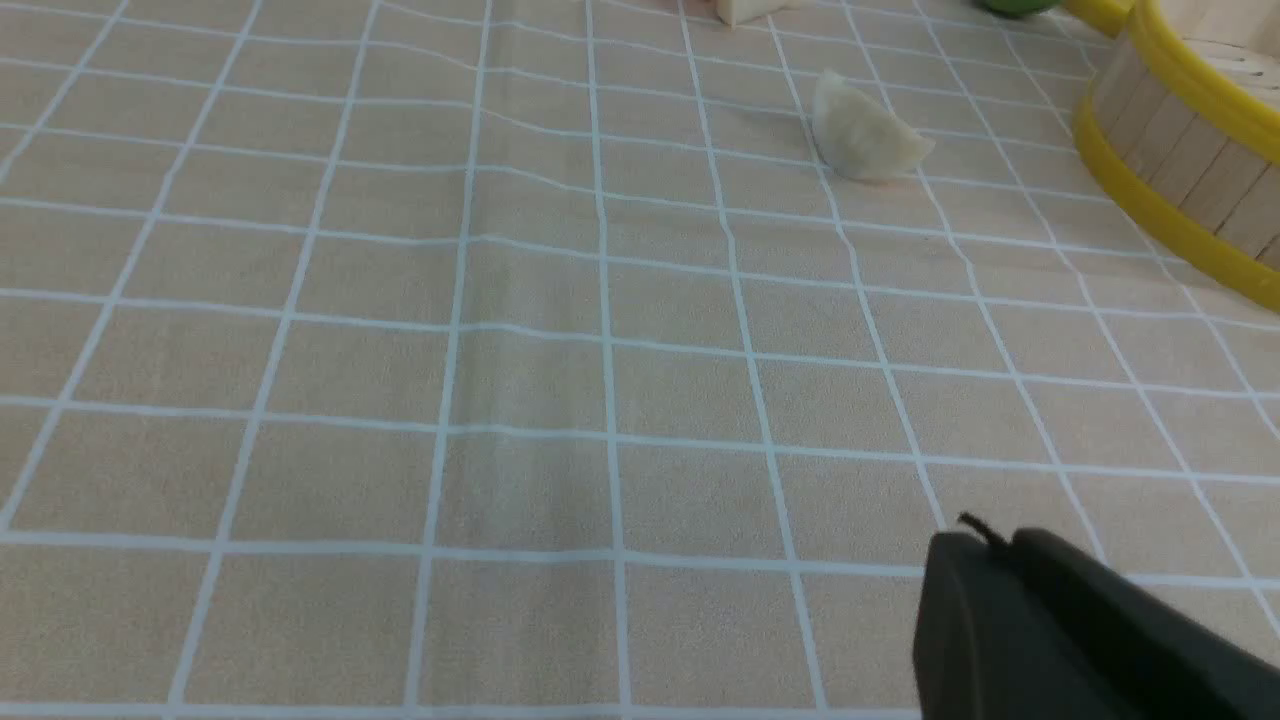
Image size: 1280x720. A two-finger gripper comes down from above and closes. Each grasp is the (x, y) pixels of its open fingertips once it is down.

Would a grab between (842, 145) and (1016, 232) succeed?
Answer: No

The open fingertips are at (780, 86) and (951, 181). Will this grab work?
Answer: Yes

